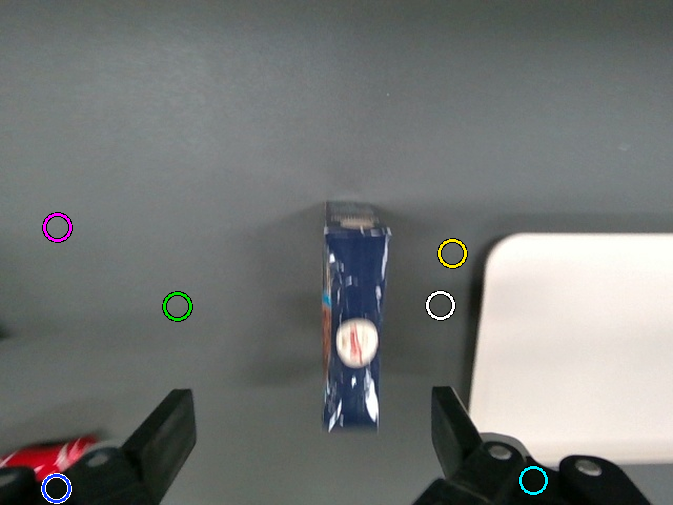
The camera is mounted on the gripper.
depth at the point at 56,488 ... 10.1 centimeters.
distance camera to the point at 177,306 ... 32.2 centimeters.
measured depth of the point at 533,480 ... 9.9 centimeters.
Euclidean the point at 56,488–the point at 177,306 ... 22.9 centimeters.
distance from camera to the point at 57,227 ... 30.0 centimeters.
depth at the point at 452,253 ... 33.3 centimeters.
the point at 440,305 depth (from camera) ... 34.7 centimeters.
